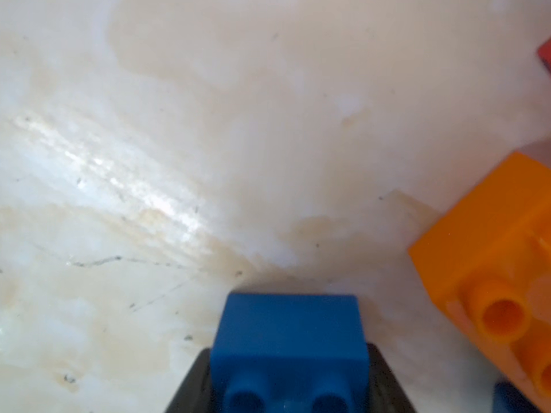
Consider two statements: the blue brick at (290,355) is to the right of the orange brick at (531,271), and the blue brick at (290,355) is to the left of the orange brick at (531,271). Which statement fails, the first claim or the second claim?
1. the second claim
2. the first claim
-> 2. the first claim
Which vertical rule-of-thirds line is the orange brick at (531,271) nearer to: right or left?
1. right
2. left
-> 1. right
